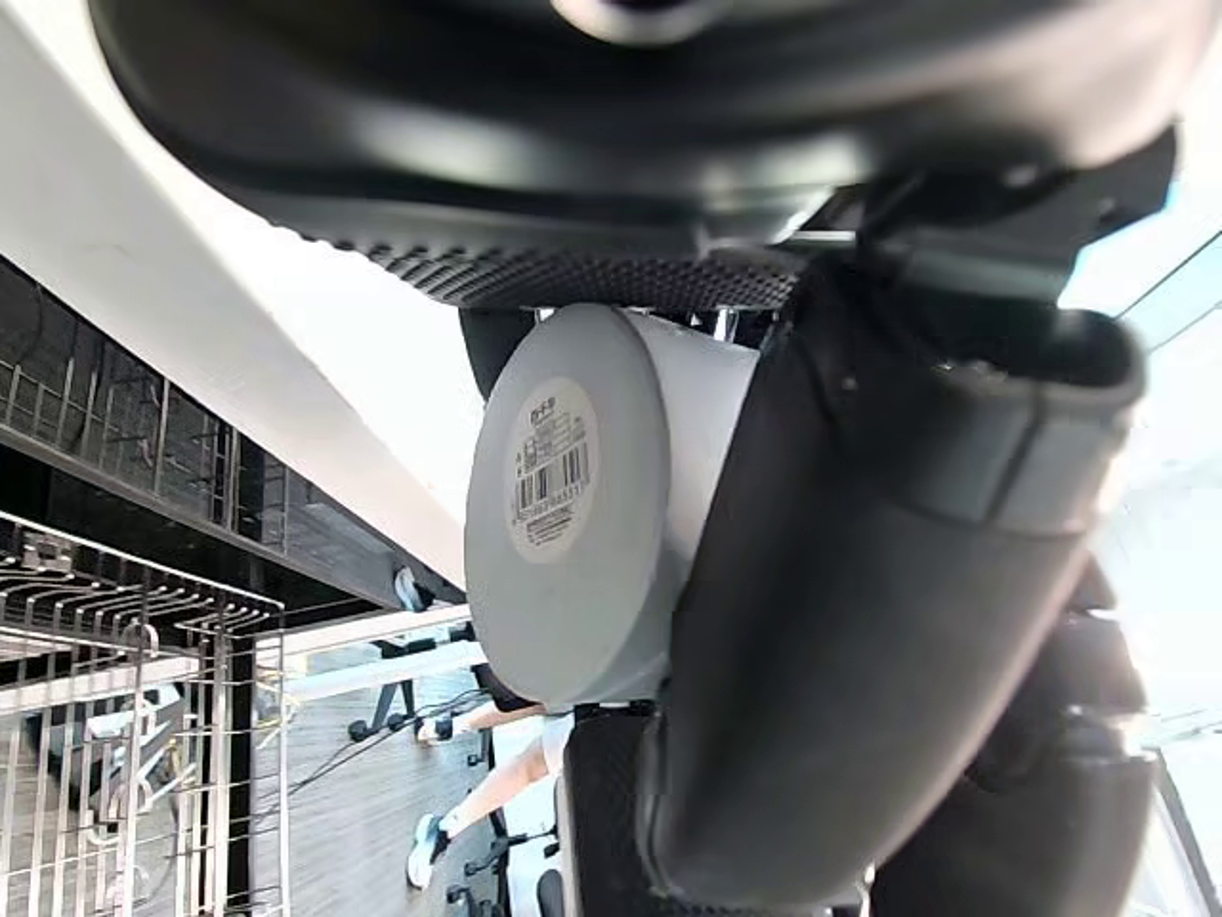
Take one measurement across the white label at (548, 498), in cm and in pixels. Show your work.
Real size ≈ 3.0 cm
Opposite edges: (540, 563), (563, 379)
Size in pixels = sqrt((563 - 540)^2 + (563 - 379)^2) = 185 px
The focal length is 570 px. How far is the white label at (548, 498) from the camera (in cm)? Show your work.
Distance = focal length * real size / size in pixels = 570 * 3.0 / 185 = 9.2 cm
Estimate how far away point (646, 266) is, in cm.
7.6
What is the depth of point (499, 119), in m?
0.042
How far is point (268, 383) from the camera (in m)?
0.175
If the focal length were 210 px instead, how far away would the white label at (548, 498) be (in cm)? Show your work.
Distance = focal length * real size / size in pixels = 210 * 3.0 / 185 = 3.4 cm
